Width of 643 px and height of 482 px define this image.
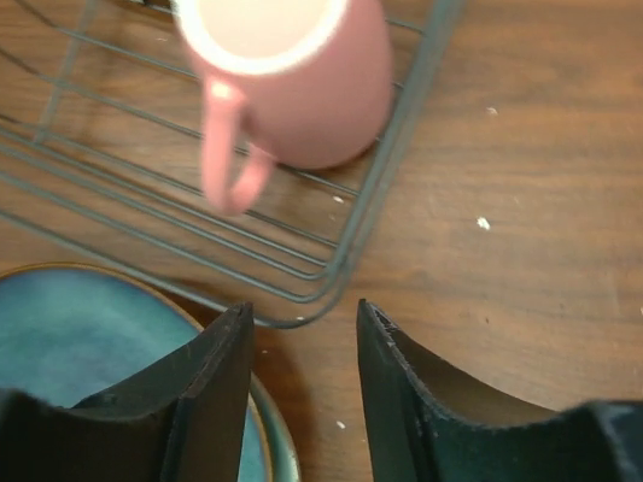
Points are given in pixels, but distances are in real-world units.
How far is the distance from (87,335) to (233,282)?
0.09 m

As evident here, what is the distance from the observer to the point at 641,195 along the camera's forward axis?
254 millimetres

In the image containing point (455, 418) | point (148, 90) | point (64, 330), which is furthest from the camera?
point (148, 90)

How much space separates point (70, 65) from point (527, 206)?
293 mm

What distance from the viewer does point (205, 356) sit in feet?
0.32

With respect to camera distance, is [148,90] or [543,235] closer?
[543,235]

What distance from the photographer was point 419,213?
27.0cm

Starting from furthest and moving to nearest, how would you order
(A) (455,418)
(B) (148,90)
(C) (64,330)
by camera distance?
(B) (148,90) > (C) (64,330) > (A) (455,418)

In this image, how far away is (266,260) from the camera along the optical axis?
281 millimetres

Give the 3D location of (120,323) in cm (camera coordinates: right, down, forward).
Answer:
(-10.2, 4.2, 23.5)

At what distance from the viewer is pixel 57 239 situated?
234 millimetres

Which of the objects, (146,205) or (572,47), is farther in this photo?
(146,205)

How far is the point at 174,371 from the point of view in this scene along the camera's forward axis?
8.9 cm

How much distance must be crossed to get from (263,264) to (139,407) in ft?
0.70

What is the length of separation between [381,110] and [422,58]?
0.211 ft

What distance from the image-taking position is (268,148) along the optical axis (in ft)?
0.70

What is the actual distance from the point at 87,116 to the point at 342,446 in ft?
0.85

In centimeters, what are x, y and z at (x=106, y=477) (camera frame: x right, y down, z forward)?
(-2.3, 2.5, 4.9)

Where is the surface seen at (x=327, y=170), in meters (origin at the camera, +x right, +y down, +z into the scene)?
(0.003, -0.041, 0.277)

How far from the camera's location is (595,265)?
25.6 cm

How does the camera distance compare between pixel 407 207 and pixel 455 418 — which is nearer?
pixel 455 418

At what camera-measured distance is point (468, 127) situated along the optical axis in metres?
0.27

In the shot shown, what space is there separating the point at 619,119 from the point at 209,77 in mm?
218
